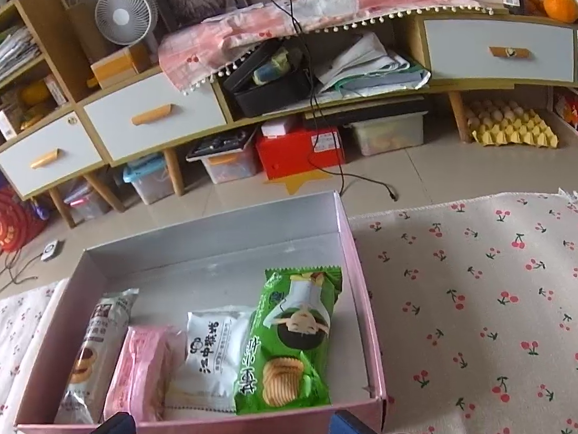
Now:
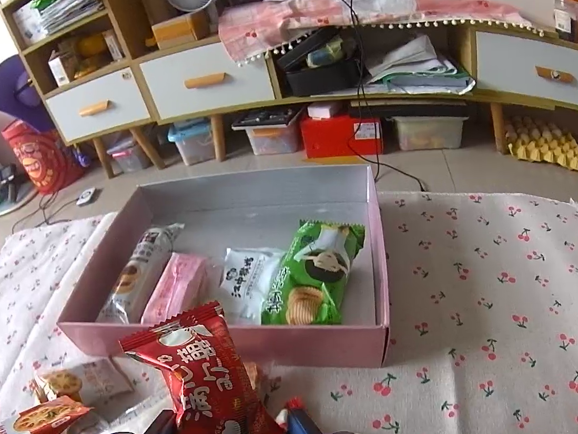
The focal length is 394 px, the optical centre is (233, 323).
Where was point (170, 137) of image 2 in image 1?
[126, 178]
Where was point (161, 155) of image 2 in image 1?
[119, 197]
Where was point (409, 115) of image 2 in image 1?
[367, 119]
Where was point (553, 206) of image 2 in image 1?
[542, 201]
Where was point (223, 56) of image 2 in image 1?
[167, 86]
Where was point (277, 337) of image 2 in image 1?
[257, 425]
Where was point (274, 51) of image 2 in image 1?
[219, 73]
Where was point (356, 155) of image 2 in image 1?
[317, 169]
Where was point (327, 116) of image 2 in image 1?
[282, 133]
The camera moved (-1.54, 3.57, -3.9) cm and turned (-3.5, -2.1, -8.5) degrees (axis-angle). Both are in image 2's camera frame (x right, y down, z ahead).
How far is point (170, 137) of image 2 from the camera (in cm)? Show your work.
Same point in image 1: (126, 178)
Lens distortion: too large to triangulate
Depth ≈ 114.8 cm
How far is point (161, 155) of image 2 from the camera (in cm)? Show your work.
Same point in image 1: (119, 197)
Lens distortion: too large to triangulate
Depth ≈ 125.8 cm
